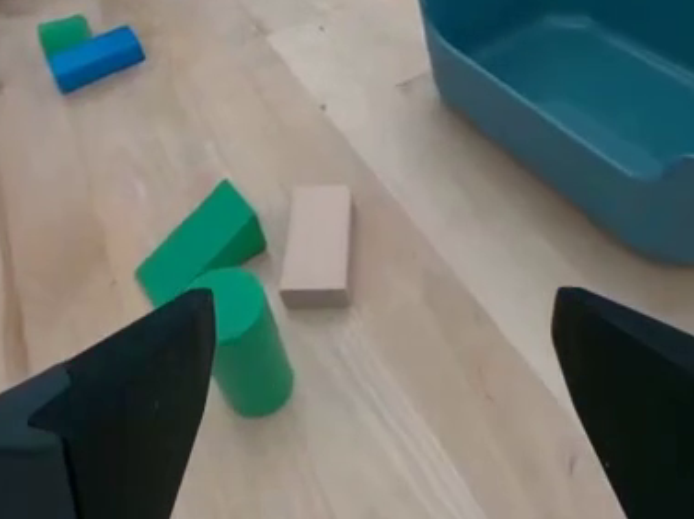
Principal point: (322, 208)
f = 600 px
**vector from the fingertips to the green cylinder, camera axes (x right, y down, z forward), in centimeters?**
(-3.5, 2.7, 8.9)

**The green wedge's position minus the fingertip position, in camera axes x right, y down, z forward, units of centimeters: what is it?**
(-6.9, -0.1, 16.7)

